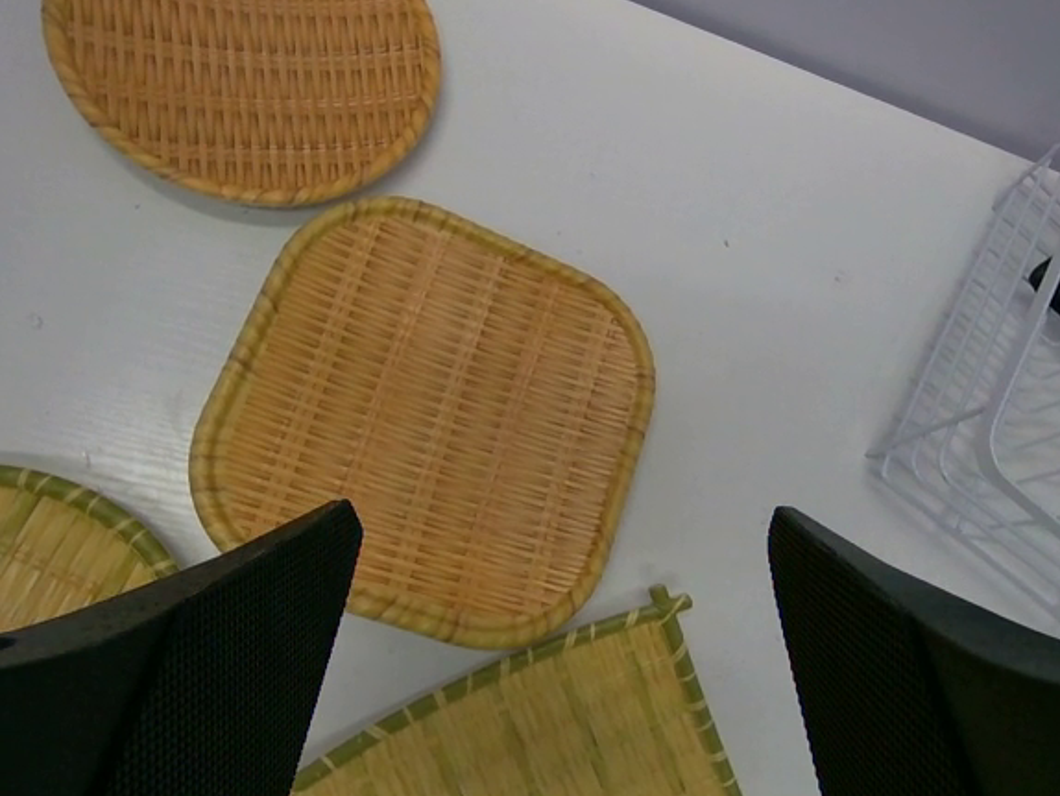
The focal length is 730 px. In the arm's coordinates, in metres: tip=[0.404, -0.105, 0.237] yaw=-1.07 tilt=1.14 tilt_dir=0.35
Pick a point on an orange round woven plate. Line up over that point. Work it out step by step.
Orange round woven plate: at (242, 84)
Spot straight below the gripper: (436, 562)
Error right in the picture ~ -0.113 m
Error up in the picture ~ 0.232 m
Picture right, in the arm's axes = (cos(yaw), sin(yaw)) = (cos(-1.07), sin(-1.07)) = (0.480, -0.877)
Picture up, in the arm's axes = (-sin(yaw), cos(yaw)) = (0.877, 0.480)
Move = error right * picture right + error up * picture up = -0.113 * (0.480, -0.877) + 0.232 * (0.877, 0.480) = (0.149, 0.210) m
Target = tip + move = (0.404, -0.105) + (0.149, 0.210) = (0.553, 0.105) m
Length of the move = sqrt(0.149**2 + 0.210**2) = 0.257 m
Already lined up (within 0.02 m)? 0.257 >= 0.02, so no
